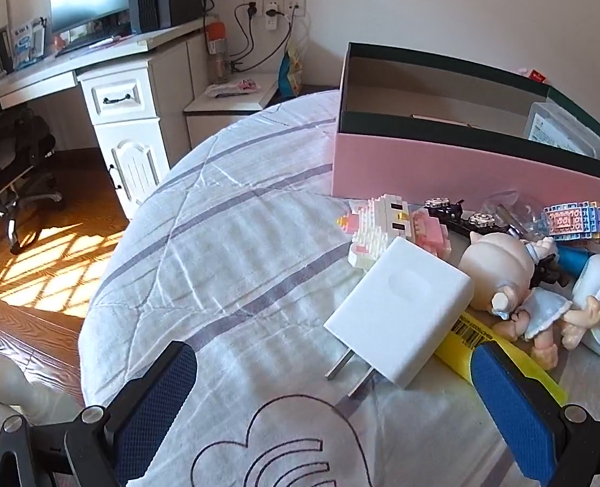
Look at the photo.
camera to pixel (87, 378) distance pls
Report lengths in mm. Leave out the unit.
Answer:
123
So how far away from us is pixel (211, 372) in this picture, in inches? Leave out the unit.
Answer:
4.9
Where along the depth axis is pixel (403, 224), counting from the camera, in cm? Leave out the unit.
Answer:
15.6
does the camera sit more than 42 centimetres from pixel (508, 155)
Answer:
No.
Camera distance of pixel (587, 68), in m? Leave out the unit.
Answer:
0.925
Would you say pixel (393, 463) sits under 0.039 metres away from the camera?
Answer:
No.
